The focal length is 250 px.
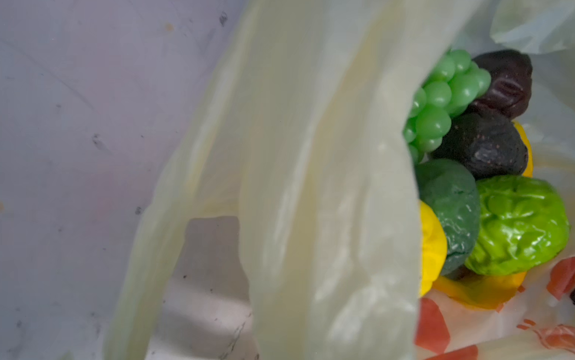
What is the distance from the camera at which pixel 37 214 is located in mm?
112

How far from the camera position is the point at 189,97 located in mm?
149

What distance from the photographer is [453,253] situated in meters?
0.138

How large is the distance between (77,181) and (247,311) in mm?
107

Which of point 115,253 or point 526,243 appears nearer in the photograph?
point 115,253

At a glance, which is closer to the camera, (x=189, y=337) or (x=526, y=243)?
(x=189, y=337)

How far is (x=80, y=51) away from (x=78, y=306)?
0.116 metres

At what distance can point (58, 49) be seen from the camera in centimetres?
12.7

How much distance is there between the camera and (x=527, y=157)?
0.175 meters

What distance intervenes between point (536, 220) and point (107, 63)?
257mm

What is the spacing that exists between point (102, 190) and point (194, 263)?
2.22 inches

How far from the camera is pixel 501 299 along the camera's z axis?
0.169 metres

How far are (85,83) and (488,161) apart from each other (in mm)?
240

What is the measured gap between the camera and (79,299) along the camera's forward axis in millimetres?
112

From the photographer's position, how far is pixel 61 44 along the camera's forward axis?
0.420ft

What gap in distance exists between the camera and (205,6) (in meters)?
0.162

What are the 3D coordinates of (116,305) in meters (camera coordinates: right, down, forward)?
(-0.082, 0.056, 0.117)

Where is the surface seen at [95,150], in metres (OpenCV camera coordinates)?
(-0.094, -0.013, 0.126)

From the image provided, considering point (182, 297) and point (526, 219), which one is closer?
point (182, 297)

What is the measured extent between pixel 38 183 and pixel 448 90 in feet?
0.731

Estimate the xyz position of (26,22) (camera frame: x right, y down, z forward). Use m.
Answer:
(-0.121, -0.068, 0.124)
